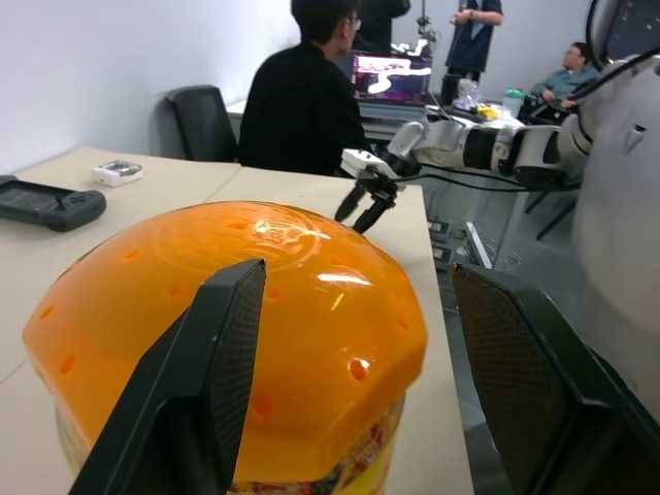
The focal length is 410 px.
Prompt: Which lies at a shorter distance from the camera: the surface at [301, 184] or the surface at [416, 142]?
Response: surface at [416, 142]

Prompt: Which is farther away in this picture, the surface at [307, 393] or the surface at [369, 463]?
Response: surface at [369, 463]

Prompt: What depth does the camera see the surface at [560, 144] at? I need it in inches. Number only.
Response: 17.2

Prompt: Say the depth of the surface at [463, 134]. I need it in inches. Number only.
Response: 20.2

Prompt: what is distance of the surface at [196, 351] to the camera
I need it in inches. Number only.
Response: 2.6

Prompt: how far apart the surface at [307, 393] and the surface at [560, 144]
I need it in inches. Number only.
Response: 17.6

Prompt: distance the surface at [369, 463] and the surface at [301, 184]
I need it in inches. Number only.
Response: 29.3

